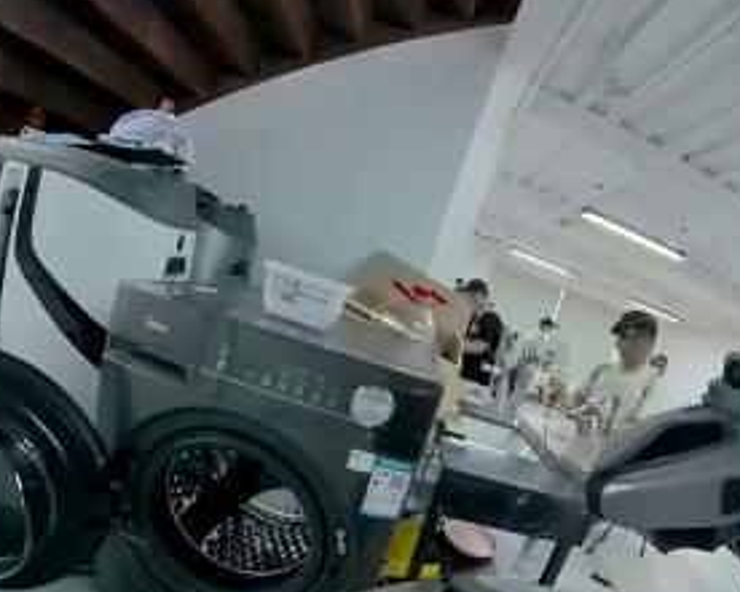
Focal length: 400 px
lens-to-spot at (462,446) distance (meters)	1.21
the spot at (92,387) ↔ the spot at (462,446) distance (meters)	1.05
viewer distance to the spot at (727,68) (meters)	1.46
